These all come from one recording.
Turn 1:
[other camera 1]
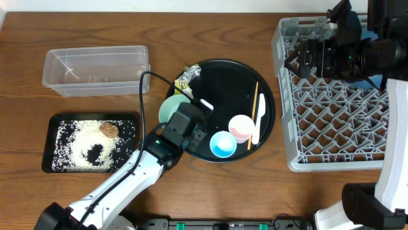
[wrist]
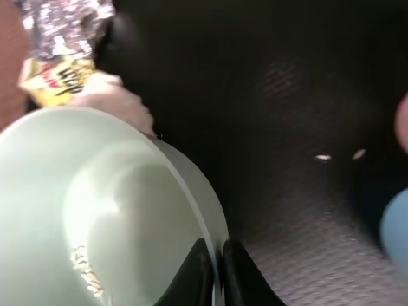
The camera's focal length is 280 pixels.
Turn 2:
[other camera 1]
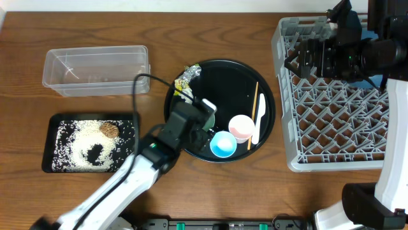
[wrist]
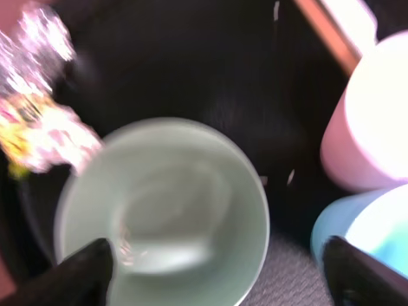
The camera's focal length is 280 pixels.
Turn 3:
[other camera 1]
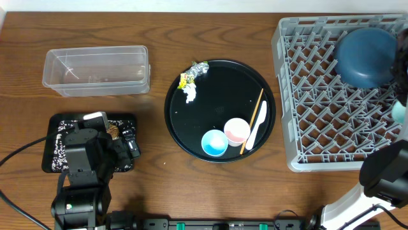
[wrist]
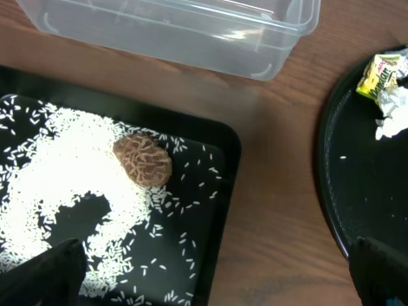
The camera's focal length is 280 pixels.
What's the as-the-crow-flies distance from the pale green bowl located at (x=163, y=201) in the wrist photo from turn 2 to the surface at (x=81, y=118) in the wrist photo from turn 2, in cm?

9.8 centimetres

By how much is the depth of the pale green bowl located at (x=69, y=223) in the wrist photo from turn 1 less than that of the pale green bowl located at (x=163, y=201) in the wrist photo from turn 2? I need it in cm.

5.5 centimetres

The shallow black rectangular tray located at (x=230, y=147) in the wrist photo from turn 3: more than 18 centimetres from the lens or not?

yep

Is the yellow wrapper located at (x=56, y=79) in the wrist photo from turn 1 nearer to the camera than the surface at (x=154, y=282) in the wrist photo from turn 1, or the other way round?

the surface at (x=154, y=282) in the wrist photo from turn 1

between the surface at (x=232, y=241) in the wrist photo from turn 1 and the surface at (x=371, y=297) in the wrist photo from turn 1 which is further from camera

the surface at (x=371, y=297) in the wrist photo from turn 1

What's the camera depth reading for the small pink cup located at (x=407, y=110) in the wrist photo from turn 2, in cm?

12.5 centimetres

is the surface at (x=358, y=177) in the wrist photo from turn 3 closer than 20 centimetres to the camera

nope

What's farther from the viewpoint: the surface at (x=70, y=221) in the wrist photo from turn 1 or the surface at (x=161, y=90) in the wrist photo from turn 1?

the surface at (x=161, y=90) in the wrist photo from turn 1

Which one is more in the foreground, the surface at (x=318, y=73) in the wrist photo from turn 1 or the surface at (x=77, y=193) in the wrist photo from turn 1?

the surface at (x=77, y=193) in the wrist photo from turn 1

